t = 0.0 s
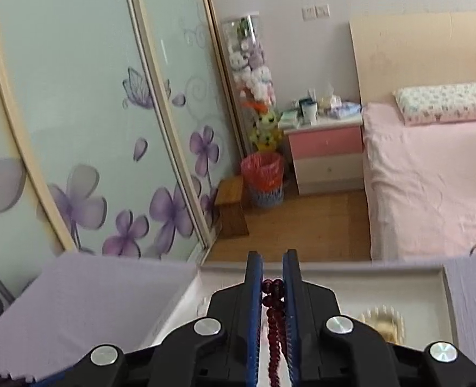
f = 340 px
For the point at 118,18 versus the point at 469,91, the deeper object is the point at 469,91.
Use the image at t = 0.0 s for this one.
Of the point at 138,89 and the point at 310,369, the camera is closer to the point at 310,369.
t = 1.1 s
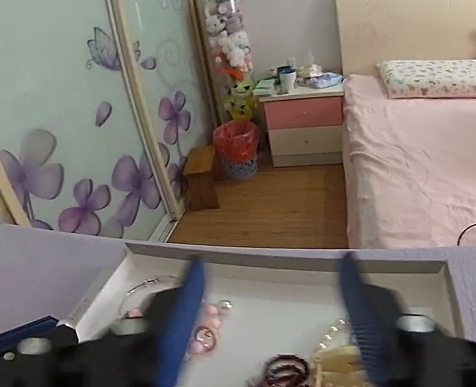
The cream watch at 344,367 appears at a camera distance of 0.2 metres.
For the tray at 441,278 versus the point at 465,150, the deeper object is the point at 465,150.
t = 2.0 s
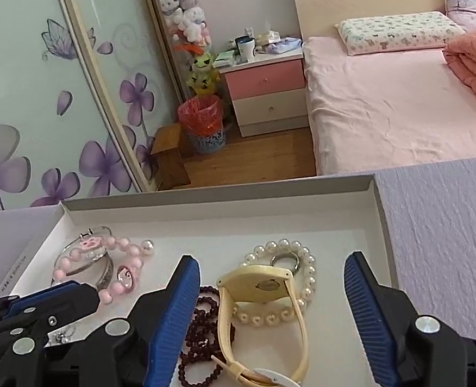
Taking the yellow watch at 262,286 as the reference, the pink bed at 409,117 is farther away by 0.7 metres.
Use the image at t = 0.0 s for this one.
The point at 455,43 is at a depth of 1.6 metres.
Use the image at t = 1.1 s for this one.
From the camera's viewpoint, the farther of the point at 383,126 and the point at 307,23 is the point at 307,23.
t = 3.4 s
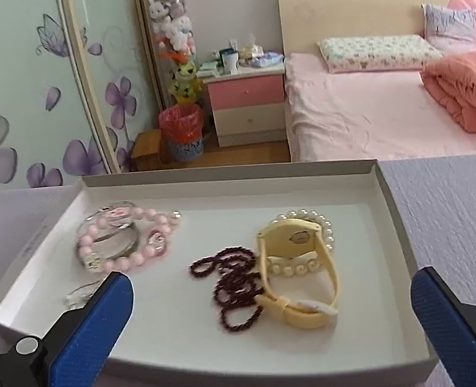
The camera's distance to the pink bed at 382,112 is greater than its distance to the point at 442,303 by 1.1 metres.
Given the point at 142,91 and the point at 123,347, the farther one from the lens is the point at 142,91.
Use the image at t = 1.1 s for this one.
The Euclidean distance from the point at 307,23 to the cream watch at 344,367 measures 2.0 metres.
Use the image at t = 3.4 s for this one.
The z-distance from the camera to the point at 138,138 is 1.9 metres.
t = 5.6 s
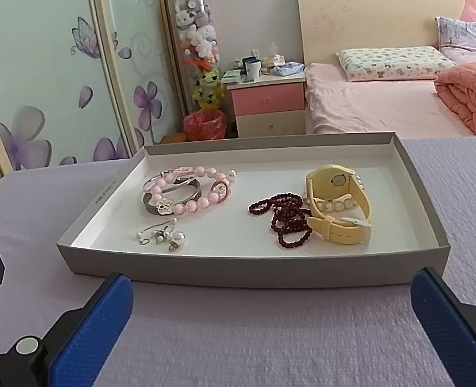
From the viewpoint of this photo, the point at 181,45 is 2.2 metres away.
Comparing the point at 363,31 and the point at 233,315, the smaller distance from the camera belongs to the point at 233,315.
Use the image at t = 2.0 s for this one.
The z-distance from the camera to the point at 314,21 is 1.8 metres.
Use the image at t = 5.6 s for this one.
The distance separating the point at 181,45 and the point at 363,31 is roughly 1.3 metres.
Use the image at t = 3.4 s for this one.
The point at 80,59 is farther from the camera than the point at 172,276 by 1.0 metres.
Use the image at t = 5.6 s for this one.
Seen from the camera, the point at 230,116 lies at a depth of 2.2 metres.
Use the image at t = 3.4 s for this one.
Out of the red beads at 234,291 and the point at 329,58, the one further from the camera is the point at 329,58.
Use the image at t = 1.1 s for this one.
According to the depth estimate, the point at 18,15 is 0.8 metres from the camera.
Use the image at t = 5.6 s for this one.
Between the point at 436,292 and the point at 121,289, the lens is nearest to the point at 436,292.
